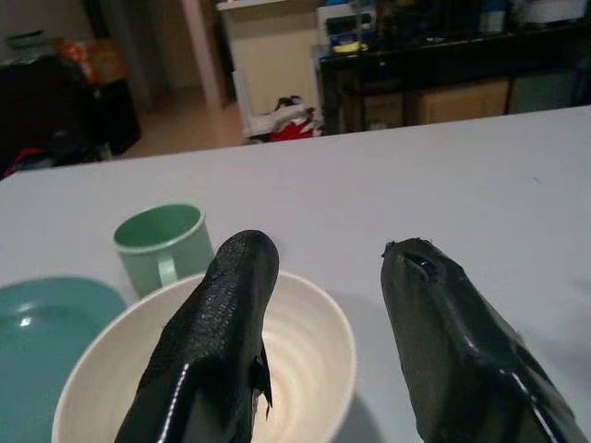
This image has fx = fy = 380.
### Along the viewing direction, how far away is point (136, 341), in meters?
Its depth is about 0.243m.

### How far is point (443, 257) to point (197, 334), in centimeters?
It's about 5.2cm.

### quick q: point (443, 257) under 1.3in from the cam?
Nope.

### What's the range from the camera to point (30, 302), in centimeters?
It's 34.4cm away.

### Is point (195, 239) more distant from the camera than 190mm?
Yep.

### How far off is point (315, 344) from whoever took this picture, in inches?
The depth is 9.4in.

